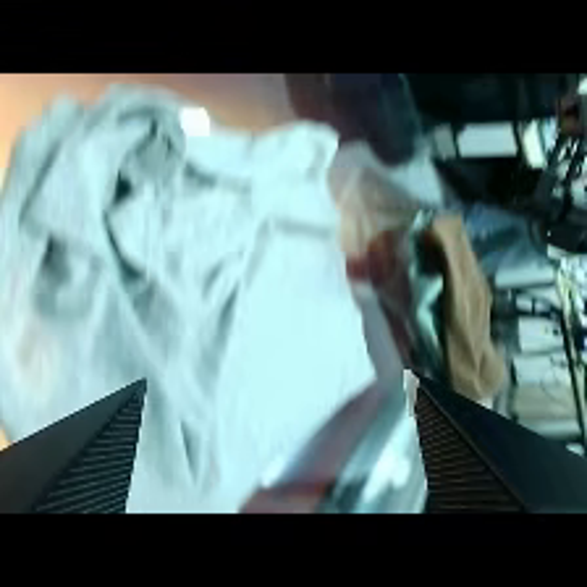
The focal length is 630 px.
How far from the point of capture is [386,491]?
770 mm

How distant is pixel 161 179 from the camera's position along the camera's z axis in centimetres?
47.0

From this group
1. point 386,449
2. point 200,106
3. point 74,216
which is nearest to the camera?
point 74,216

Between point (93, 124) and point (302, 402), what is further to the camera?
point (302, 402)

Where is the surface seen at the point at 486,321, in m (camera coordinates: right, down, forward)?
(0.358, 0.030, 1.060)

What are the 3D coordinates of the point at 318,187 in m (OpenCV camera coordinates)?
(0.050, -0.130, 0.705)

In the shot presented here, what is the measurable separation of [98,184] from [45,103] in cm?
5.8

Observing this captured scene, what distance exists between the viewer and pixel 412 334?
95.0 centimetres

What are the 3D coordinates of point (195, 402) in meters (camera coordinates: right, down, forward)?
(-0.059, 0.075, 0.479)

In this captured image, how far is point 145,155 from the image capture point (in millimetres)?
457

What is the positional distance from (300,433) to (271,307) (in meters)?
0.128

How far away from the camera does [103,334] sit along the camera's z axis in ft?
1.327

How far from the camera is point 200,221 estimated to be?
50.7cm

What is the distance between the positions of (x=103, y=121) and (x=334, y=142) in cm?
37.5

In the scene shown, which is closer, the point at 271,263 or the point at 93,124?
the point at 93,124

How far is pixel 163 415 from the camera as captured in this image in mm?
447

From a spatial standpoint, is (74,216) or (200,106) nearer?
(74,216)

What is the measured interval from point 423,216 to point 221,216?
22.06 inches

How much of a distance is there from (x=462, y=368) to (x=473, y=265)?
178 mm

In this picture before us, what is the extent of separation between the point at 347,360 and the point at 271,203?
220 mm

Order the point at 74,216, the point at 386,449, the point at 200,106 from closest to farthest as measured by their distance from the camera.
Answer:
the point at 74,216 → the point at 200,106 → the point at 386,449

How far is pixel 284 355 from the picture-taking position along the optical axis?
0.604 meters

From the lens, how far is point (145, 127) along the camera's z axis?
46.2 cm
